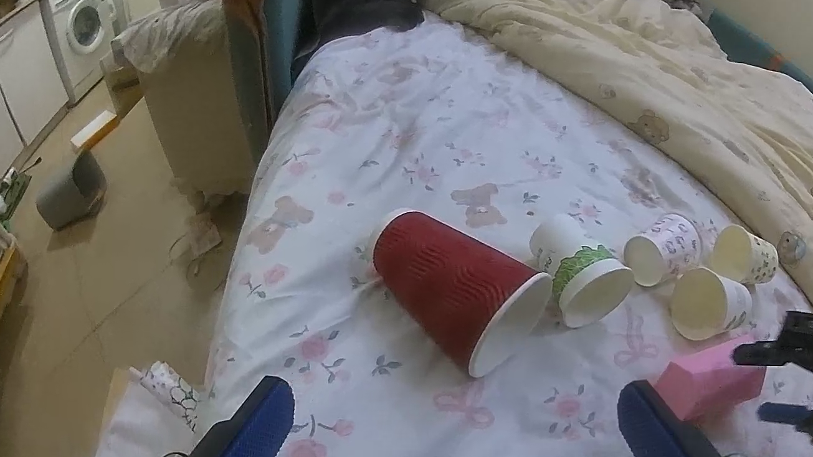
Question: From the camera's view, which of right or left makes the statement 'the purple-print cup seen at column 668, row 249 lies to the ___ of the red ribbed cup seen at column 459, row 302' untrue? Return JSON.
Answer: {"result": "left"}

Question: To put the spotted cup seen at column 749, row 253 at the image centre by sliding the object itself, should it move right or left? Return JSON.
Answer: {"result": "left"}

Question: In a horizontally flipped copy of this photo, which side of the spotted cup seen at column 749, row 253 would the red ribbed cup seen at column 459, row 302 be on: left or right? Return JSON.
Answer: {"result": "right"}

